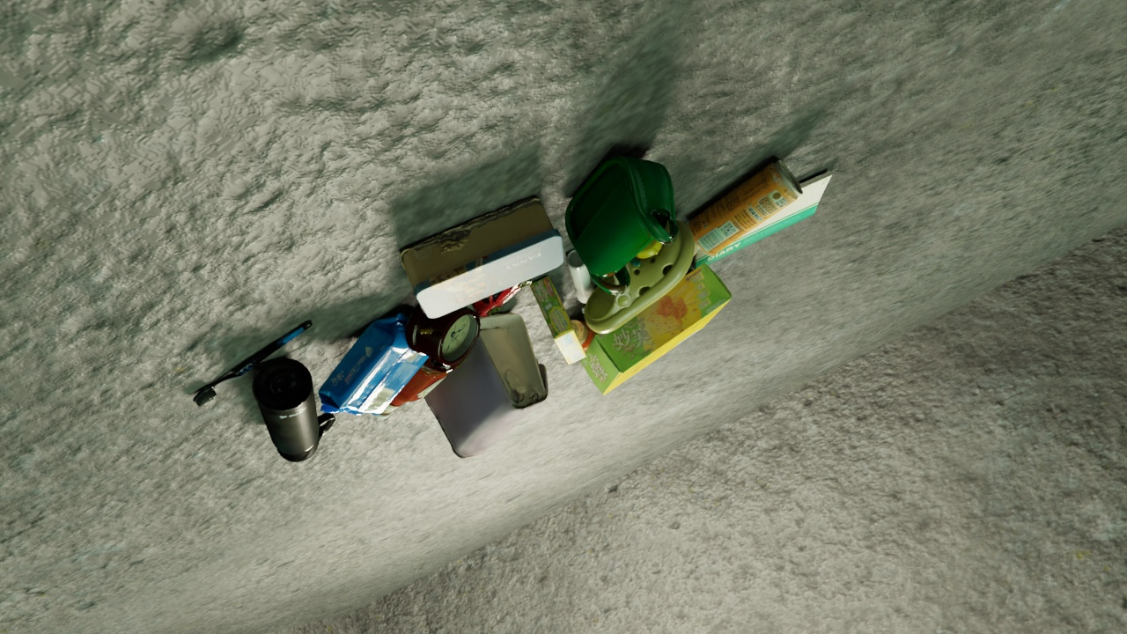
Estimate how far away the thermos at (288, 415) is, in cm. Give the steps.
Edge pixels: (262, 361), (312, 454)
True size across the line of sight: about 13.9 cm
Size in the image = sqrt((312 - 262)^2 + (454 - 361)^2) = 106 px
Focal length: about 810 px
Distance from the camera = focal length * true size / size in the image = 810 * 13.9 / 106 = 106.2 cm
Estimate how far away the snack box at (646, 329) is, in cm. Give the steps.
Edge pixels: (587, 373), (722, 281)
True size across the line of sight: about 24.7 cm
Size in the image = sqrt((722 - 587)^2 + (373 - 281)^2) = 163 px
Distance from the camera = focal length * true size / size in the image = 810 * 24.7 / 163 = 122.7 cm
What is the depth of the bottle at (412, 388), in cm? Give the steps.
Edge pixels: (383, 418), (437, 366)
True size across the line of sight: about 10.6 cm
Size in the image = sqrt((437 - 383)^2 + (418 - 366)^2) = 75 px
Distance from the camera = focal length * true size / size in the image = 810 * 10.6 / 75 = 114.5 cm
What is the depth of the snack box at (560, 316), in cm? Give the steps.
Edge pixels: (536, 280), (581, 359)
True size across the line of sight: about 12.7 cm
Size in the image = sqrt((581 - 536)^2 + (359 - 280)^2) = 91 px
Distance from the camera = focal length * true size / size in the image = 810 * 12.7 / 91 = 113.0 cm
